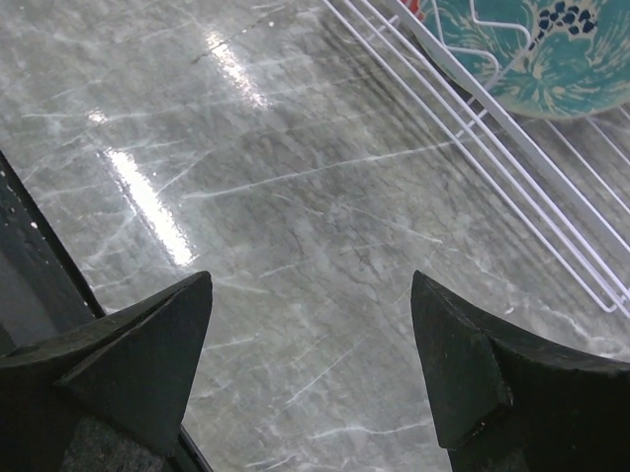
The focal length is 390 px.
In the depth comparison of the spot at x=113, y=458 and the spot at x=304, y=251, the closer one is the spot at x=113, y=458.
From the lens, the spot at x=582, y=193 is about 341 millimetres away.
The distance from the camera to the spot at x=100, y=253 is 327 millimetres.
Along the camera's viewing axis, the spot at x=427, y=225 is 335 millimetres out.
The estimated distance from the spot at x=427, y=225 to the spot at x=254, y=341 is 177 millimetres.
The camera is separated from the spot at x=135, y=292 by 325 millimetres.
By my estimate, the spot at x=254, y=341 is 324 millimetres from the camera.
